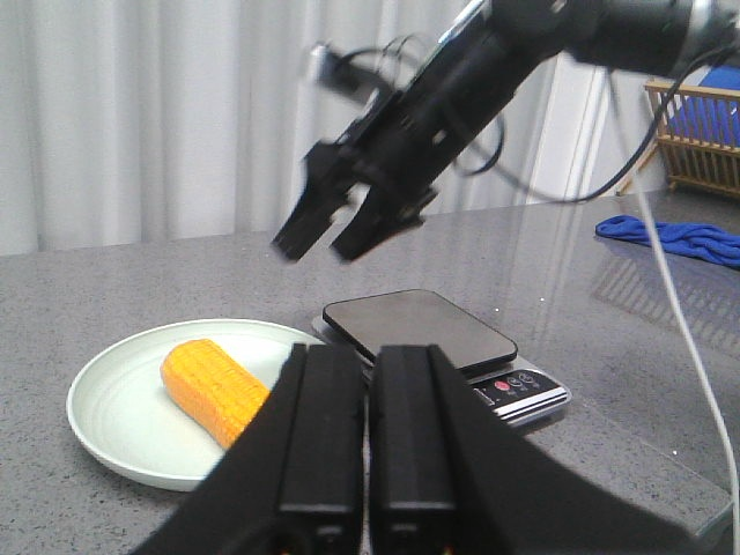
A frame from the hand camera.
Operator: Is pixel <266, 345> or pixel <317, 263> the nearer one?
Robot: Pixel <266, 345>
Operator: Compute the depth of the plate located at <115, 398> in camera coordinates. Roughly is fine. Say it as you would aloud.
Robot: Forty-one centimetres
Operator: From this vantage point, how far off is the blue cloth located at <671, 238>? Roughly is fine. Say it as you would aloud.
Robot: Ninety-seven centimetres
